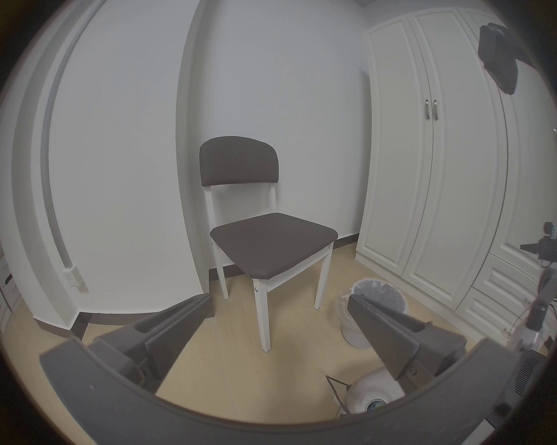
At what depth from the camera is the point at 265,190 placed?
33.54 inches

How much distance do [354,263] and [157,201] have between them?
125.4 cm

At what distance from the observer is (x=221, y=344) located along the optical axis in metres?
0.50

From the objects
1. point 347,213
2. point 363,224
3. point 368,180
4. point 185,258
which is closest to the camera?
point 185,258

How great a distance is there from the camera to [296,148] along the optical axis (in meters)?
0.85

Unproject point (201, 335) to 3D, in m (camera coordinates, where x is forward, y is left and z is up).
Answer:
(0.526, 0.340, -0.501)

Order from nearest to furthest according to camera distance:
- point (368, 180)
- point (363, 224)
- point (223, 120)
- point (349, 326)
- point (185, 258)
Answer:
1. point (349, 326)
2. point (185, 258)
3. point (223, 120)
4. point (368, 180)
5. point (363, 224)

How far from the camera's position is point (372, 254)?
940 mm

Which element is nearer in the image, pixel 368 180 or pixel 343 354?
pixel 343 354

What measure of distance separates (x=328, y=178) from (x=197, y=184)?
32.94 inches

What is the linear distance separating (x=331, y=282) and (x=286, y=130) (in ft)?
3.17

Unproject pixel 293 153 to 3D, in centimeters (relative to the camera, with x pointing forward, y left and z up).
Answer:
(84.7, -9.0, 42.0)

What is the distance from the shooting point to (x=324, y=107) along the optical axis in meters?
0.82

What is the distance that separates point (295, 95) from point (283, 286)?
3.790 feet

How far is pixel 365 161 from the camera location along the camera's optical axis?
112.8 centimetres

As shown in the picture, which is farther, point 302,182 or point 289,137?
point 302,182

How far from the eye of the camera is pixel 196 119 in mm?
582

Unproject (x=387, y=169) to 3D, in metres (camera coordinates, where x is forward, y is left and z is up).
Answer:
(0.755, -0.660, 0.325)

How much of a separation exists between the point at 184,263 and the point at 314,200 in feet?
2.84

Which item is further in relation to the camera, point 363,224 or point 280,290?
point 363,224

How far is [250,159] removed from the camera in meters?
0.62

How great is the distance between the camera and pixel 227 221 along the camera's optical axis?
2.663 ft

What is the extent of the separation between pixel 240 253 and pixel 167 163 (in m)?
0.36
